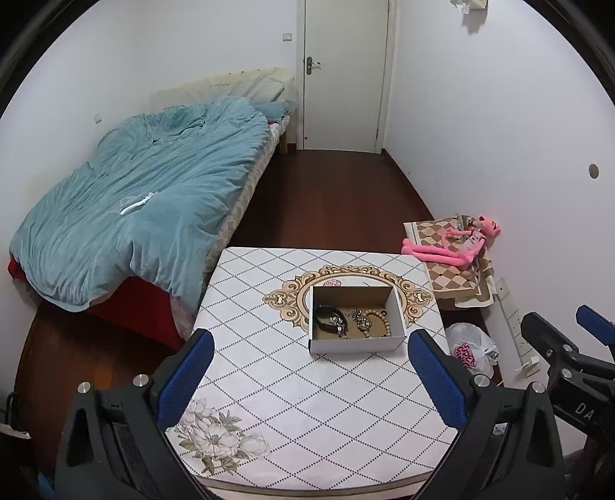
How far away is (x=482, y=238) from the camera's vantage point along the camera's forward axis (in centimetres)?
81.3

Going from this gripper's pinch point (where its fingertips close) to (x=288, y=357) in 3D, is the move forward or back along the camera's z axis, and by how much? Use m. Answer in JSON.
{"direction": "forward", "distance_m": 0.305}

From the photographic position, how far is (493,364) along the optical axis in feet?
2.154

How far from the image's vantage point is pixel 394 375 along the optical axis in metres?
0.404

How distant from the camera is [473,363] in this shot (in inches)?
25.43

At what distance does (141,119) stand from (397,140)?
235.8cm

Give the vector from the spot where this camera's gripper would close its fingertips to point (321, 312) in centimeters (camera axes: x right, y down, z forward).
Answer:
(2.6, 7.6, 36.9)

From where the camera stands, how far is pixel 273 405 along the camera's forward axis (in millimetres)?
366

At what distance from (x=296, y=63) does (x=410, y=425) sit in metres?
2.567

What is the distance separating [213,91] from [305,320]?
7.581 feet

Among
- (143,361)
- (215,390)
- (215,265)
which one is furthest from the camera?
(143,361)

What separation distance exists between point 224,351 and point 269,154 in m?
1.160

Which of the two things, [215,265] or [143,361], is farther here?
[143,361]

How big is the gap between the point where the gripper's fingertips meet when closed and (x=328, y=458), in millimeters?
345

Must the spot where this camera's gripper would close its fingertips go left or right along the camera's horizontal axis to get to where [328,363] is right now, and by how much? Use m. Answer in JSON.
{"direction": "right", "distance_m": 0.037}

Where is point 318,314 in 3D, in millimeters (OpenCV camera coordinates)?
(19, 114, 501)

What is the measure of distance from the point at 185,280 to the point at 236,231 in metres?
0.953

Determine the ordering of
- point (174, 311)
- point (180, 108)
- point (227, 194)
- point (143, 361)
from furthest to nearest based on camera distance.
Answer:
point (180, 108), point (143, 361), point (227, 194), point (174, 311)

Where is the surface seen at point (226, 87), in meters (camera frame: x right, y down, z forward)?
(-0.779, -1.638, 1.684)

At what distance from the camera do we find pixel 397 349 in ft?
1.458

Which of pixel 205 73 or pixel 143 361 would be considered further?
pixel 205 73

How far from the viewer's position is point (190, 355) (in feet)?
0.285

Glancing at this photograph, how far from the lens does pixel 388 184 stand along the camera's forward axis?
188.1cm

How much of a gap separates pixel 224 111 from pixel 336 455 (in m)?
1.915

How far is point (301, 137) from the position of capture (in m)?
2.261

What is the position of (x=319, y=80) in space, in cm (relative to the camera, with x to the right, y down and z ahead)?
(9.5, -175.0, 178.7)

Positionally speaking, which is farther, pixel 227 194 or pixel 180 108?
pixel 180 108
